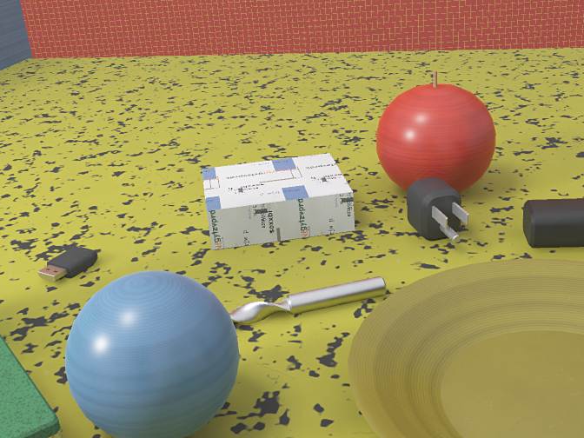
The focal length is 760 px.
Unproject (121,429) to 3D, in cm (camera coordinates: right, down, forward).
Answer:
(-6.2, 7.6, 27.5)

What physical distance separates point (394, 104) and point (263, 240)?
12.2 centimetres

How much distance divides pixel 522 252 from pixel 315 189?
12.5 centimetres

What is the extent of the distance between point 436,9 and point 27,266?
247.8cm

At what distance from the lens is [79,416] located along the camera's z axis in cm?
32.1

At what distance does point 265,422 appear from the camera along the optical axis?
30.8 cm

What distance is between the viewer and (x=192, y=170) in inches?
22.88

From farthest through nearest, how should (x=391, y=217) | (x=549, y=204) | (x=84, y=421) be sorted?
(x=391, y=217)
(x=549, y=204)
(x=84, y=421)

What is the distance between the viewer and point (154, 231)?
1.592ft

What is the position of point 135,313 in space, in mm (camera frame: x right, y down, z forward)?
(-56, 34, 272)

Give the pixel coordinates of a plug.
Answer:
(577, 222)

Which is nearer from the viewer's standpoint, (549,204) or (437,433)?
(437,433)

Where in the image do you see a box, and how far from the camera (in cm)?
[276, 201], 44.6 cm

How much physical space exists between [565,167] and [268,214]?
224 millimetres

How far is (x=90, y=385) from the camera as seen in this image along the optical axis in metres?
0.271

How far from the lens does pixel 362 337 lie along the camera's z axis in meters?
0.320

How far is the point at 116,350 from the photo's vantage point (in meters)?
0.267

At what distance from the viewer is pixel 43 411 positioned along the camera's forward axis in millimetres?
276
